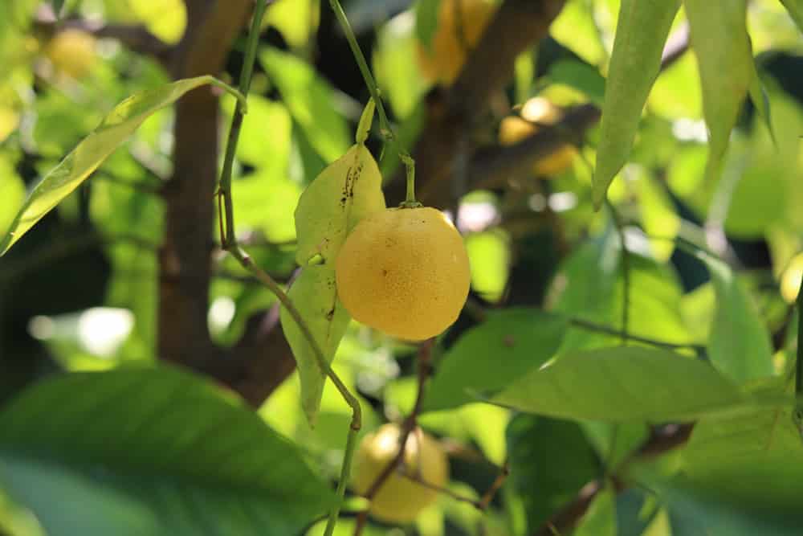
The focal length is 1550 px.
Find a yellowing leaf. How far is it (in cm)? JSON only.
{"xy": [319, 325], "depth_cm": 68.5}
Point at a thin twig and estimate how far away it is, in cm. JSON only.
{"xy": [623, 272], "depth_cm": 96.2}
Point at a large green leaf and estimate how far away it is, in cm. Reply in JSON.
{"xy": [623, 387], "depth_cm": 54.4}
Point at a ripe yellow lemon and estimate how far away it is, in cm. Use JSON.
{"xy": [404, 272], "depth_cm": 65.4}
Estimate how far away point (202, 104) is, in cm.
108.7
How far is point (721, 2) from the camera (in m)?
0.568
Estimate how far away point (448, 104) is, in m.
1.069
